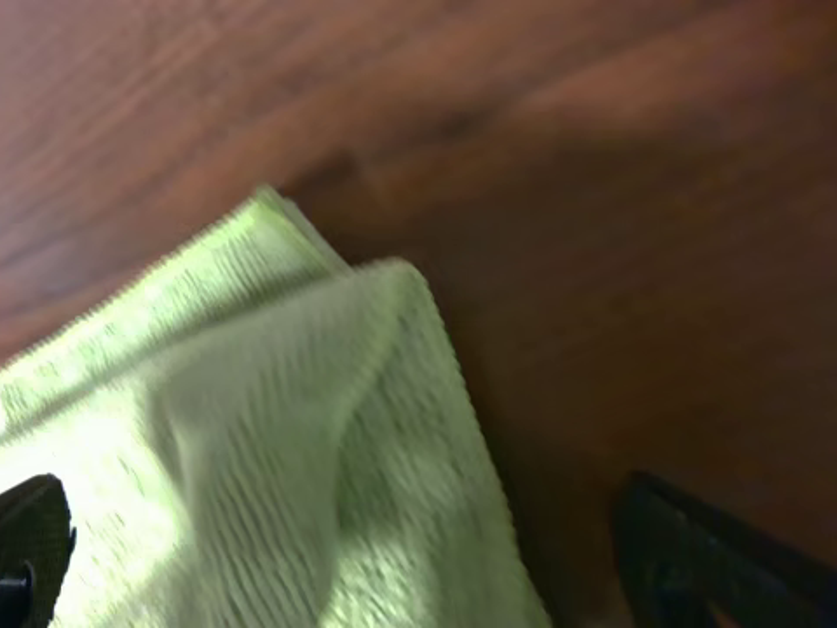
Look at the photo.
How far are the gripper fingertips from the cloth at (241, 410)?

roughly 2.4 centimetres

